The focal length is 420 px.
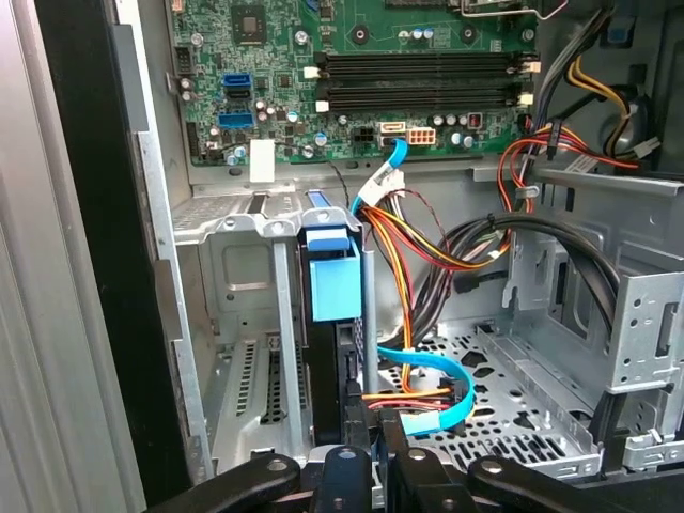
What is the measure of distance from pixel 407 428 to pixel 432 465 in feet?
0.20

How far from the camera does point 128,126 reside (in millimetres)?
135

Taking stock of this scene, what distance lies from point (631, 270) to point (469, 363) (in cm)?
12.9

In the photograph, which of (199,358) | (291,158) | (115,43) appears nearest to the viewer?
(115,43)

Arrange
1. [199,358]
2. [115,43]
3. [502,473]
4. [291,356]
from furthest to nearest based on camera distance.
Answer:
1. [199,358]
2. [291,356]
3. [115,43]
4. [502,473]

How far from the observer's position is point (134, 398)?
0.515 ft

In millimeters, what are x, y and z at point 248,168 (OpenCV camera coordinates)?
(-66, -66, 298)

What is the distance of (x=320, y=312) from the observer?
0.577 ft

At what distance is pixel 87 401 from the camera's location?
1.123 ft

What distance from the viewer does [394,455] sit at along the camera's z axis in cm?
11.7

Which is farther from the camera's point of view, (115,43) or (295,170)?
(295,170)

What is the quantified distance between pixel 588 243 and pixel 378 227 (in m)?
0.12

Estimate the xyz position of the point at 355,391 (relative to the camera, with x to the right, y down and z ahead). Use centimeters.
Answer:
(0.6, 5.8, 18.9)

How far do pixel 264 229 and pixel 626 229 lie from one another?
0.644ft

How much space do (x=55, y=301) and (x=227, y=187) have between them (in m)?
0.16

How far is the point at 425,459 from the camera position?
10.9 cm

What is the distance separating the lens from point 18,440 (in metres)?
0.34

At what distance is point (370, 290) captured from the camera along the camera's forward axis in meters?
0.19

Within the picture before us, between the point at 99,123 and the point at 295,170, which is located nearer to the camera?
the point at 99,123

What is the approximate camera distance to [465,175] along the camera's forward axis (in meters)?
0.33

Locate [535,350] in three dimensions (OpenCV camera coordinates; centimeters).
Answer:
(15.1, 6.8, 32.6)

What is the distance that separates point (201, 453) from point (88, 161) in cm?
12.2

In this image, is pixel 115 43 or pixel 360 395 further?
pixel 360 395
